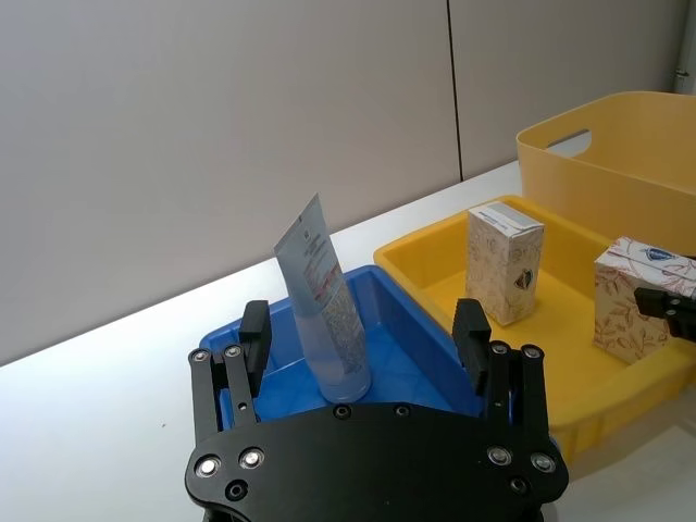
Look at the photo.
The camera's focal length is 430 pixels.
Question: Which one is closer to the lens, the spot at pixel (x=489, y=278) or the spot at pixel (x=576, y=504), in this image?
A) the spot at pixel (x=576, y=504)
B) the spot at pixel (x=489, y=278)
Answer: A) the spot at pixel (x=576, y=504)

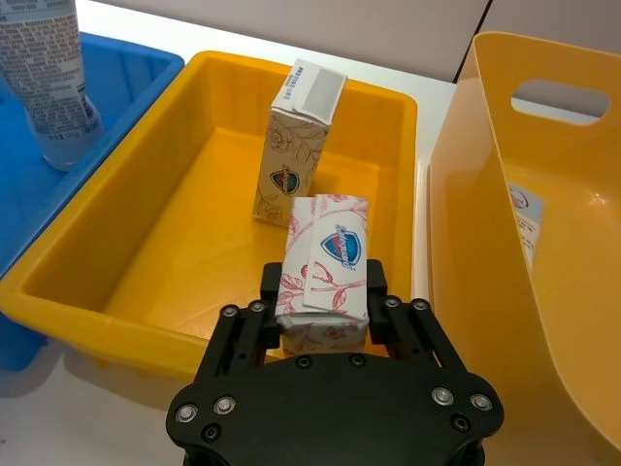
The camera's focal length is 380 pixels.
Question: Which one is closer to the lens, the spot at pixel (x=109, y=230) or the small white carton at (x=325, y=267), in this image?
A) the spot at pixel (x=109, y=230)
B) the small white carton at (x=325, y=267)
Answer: B) the small white carton at (x=325, y=267)

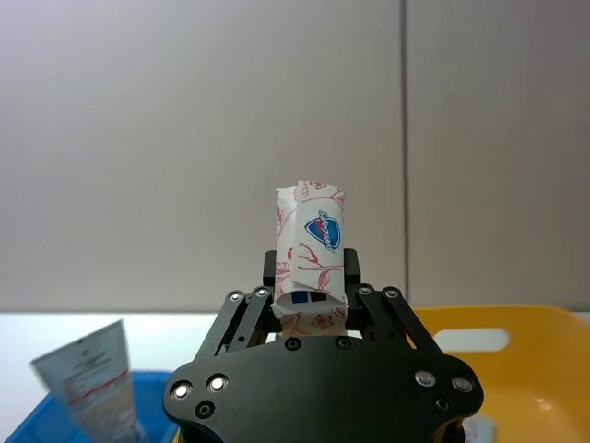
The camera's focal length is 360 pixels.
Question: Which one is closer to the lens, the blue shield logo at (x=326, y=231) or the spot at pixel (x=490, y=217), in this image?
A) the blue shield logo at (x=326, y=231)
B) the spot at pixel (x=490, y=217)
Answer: A) the blue shield logo at (x=326, y=231)

